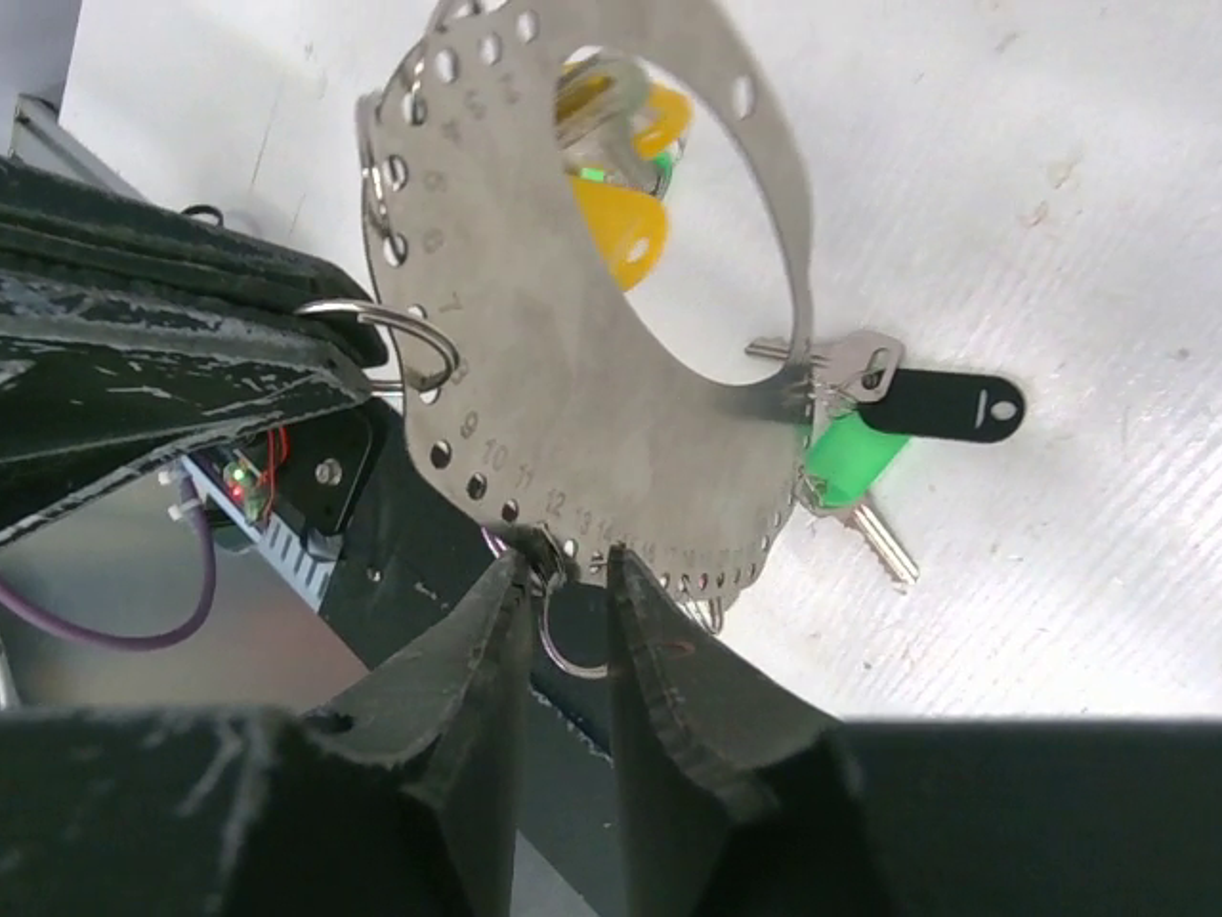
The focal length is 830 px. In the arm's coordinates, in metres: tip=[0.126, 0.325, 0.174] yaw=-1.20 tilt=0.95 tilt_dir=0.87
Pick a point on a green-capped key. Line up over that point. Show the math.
Green-capped key: at (852, 459)
Where the gripper would land: (584, 558)
Gap right in the image: about 0.010 m
Gap up in the image: about 0.009 m
Image right, in the arm's axes = (cos(yaw), sin(yaw)) = (cos(-1.20), sin(-1.20)) = (0.362, -0.932)
Image up, in the arm's axes = (-sin(yaw), cos(yaw)) = (0.932, 0.362)
Move = gap right * image right + gap up * image up = 0.010 * (0.362, -0.932) + 0.009 * (0.932, 0.362) = (0.012, -0.006) m
Target = tip + move = (0.126, 0.325) + (0.012, -0.006) = (0.138, 0.319) m
Length of the move = sqrt(0.012^2 + (-0.006)^2) = 0.013 m
Lined up to begin with (within 0.02 m)? 0.013 < 0.02, so yes
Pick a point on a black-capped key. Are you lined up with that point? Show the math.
Black-capped key: at (948, 405)
Where the gripper would land: (584, 558)
Gap right in the image: about 0.037 m
Gap up in the image: about 0.027 m
Image right, in the arm's axes = (cos(yaw), sin(yaw)) = (cos(-1.20), sin(-1.20)) = (0.362, -0.932)
Image up, in the arm's axes = (-sin(yaw), cos(yaw)) = (0.932, 0.362)
Move = gap right * image right + gap up * image up = 0.037 * (0.362, -0.932) + 0.027 * (0.932, 0.362) = (0.039, -0.025) m
Target = tip + move = (0.126, 0.325) + (0.039, -0.025) = (0.165, 0.300) m
Length of the move = sqrt(0.039^2 + (-0.025)^2) = 0.046 m
Lined up (within 0.02 m)? 0.046 >= 0.02, so no
